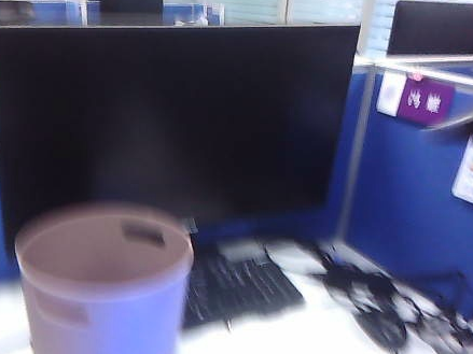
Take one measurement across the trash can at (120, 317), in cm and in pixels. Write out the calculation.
True span ~ 17.2 cm
Edges: (30, 332), (183, 307)
Span in pixels = sqrt((183 - 30)**2 + (332 - 307)**2) = 155 px
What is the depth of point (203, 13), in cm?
351.4
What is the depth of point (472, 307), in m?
0.952
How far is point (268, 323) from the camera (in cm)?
85.8
